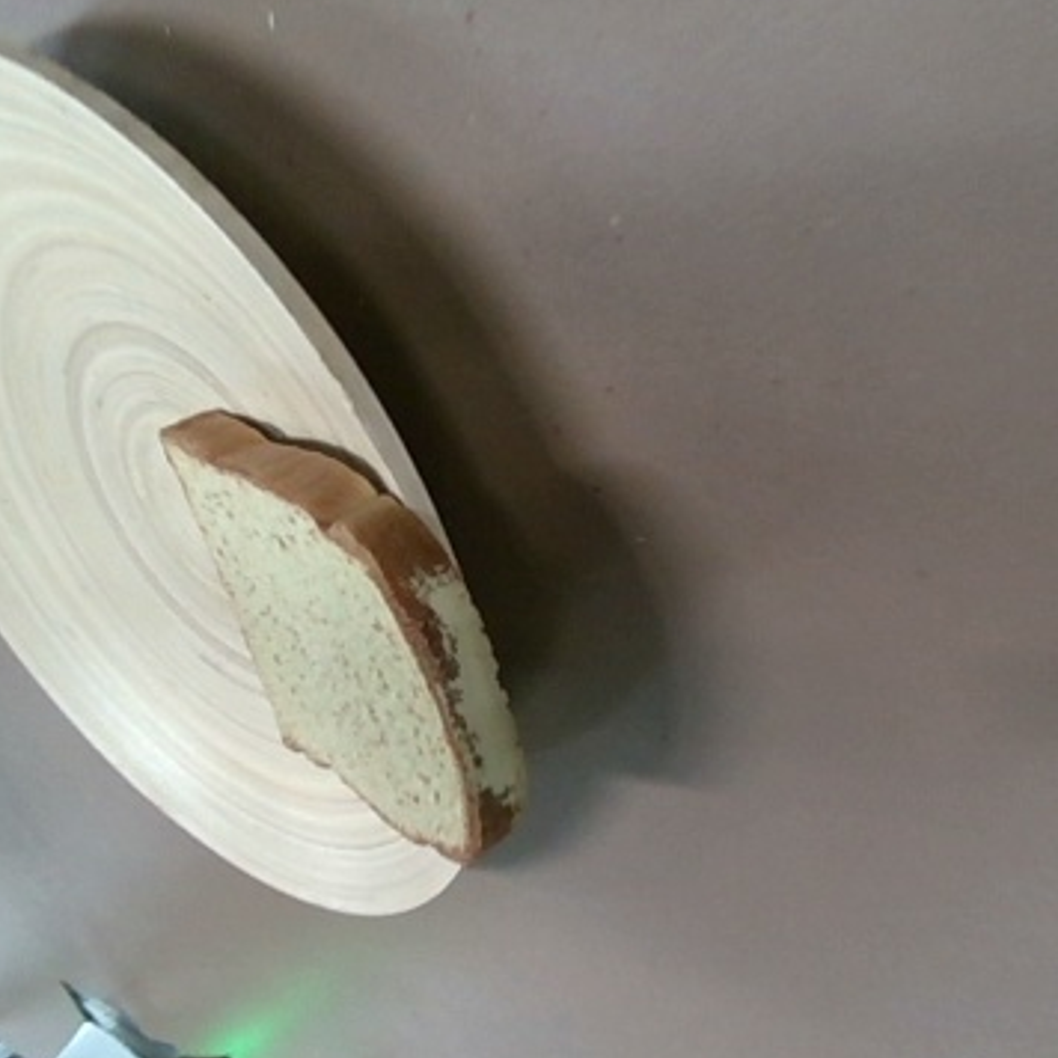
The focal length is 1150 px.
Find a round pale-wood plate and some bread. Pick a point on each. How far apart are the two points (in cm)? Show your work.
Round pale-wood plate: at (49, 292), depth ≈ 34.8 cm
Bread: at (367, 637), depth ≈ 27.5 cm
Offset across the image ≈ 15.9 cm
Depth offset = 34.8 − 27.5 = 7.3 cm
Straight-line distance = √(offset across the image² + depth offset²) = √(15.9² + 7.3²) = 17.5 cm
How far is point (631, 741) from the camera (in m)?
0.337
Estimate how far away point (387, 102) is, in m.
0.262
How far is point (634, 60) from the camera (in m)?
0.222
